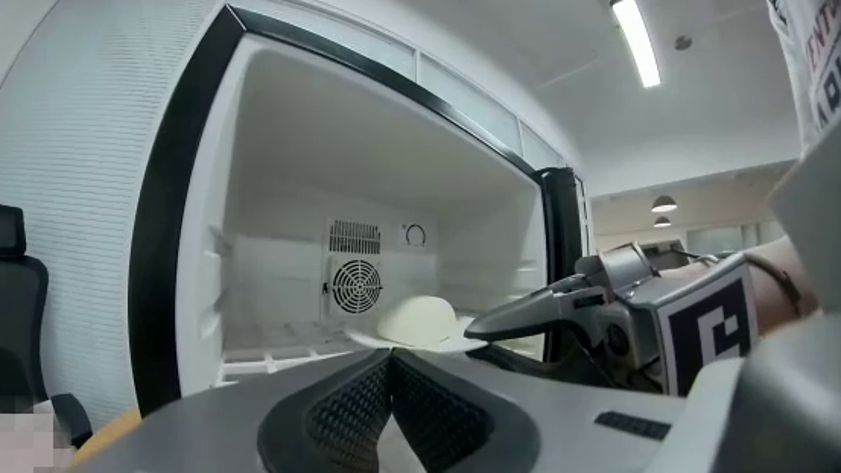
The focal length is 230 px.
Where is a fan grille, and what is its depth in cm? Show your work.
Location: (355, 280)
Edge pixels: (356, 260), (356, 314)
Apparent span = 314 - 260 = 54 px
Physical span ≈ 7.7 cm
Distance from the camera = focal length · physical span / apparent span = 230 · 7.7 / 54 = 32.8 cm
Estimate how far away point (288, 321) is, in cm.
27.1
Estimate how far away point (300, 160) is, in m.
0.210
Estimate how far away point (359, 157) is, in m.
0.213
